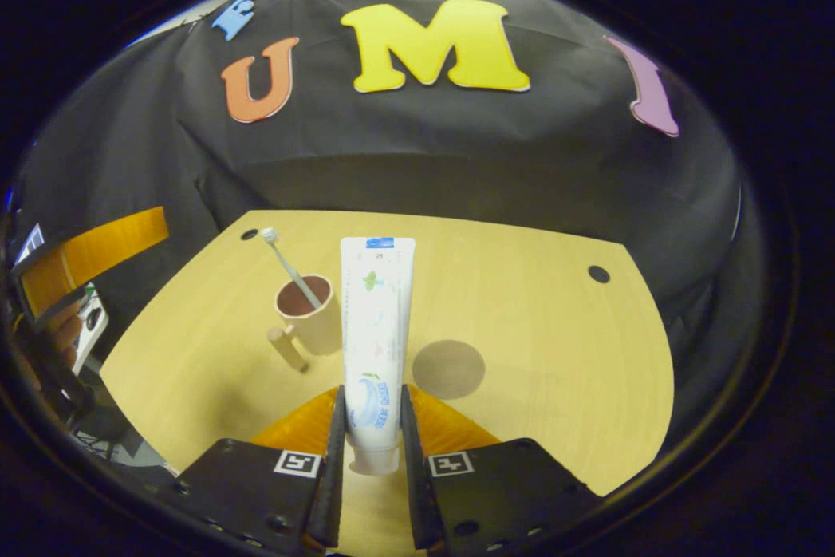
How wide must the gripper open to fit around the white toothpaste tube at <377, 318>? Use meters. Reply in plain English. The white toothpaste tube at <377, 318> is approximately 0.029 meters in width.
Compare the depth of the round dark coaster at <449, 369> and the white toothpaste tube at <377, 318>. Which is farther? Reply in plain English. Ranking the round dark coaster at <449, 369> and the white toothpaste tube at <377, 318> by depth, the farther comes out as the round dark coaster.
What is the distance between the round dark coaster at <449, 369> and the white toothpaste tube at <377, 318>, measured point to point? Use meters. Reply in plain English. The real-world distance between the round dark coaster at <449, 369> and the white toothpaste tube at <377, 318> is approximately 0.252 meters.
